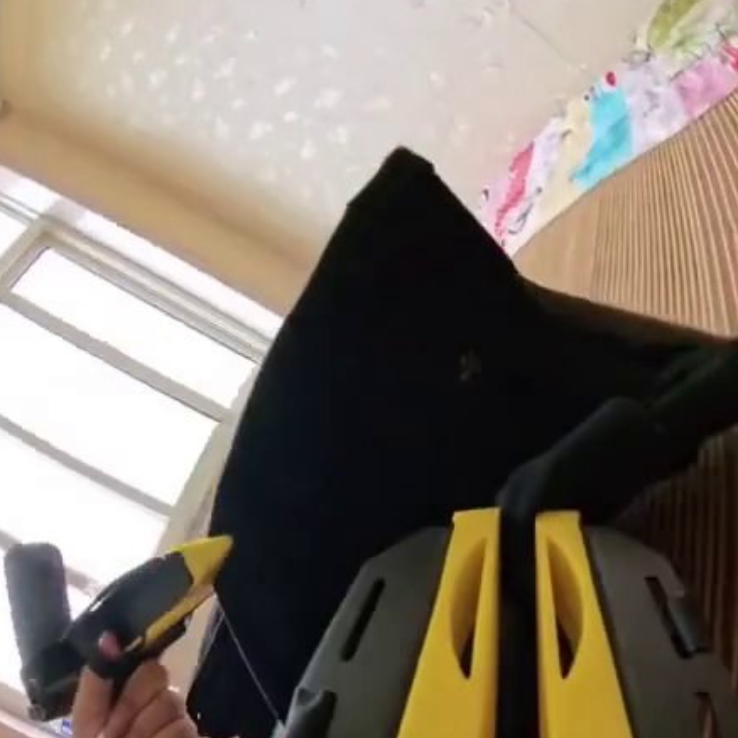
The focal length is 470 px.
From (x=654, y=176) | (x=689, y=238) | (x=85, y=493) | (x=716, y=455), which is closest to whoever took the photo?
(x=716, y=455)

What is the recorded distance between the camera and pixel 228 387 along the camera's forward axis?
2.009 m

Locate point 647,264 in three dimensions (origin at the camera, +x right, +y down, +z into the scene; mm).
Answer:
(258, -117, 413)

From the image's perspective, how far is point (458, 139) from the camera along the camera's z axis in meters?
1.470

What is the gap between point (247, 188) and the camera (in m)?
1.940

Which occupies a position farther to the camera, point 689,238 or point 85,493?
point 85,493

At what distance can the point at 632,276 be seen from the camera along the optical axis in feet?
1.392

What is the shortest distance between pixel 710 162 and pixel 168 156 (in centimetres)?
206.1

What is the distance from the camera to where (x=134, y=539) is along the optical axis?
157.7 cm

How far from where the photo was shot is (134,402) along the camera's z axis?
1.818m

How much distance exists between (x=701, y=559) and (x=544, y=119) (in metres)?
1.433

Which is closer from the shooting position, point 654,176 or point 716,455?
point 716,455

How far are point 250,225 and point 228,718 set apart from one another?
6.121 feet

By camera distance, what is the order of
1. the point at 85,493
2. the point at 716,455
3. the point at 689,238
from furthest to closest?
the point at 85,493
the point at 689,238
the point at 716,455

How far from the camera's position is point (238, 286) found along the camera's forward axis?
2.003m

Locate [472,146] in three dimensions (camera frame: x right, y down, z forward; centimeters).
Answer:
(28.0, -72.3, 146.8)

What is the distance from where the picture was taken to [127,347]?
75.71 inches

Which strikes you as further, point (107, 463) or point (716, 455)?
point (107, 463)

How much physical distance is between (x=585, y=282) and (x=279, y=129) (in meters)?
1.527

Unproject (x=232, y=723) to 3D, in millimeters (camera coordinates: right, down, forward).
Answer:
(-269, 549, 638)

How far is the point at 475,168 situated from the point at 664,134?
38.93 inches

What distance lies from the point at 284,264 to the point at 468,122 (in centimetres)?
98.7

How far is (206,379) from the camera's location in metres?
1.988
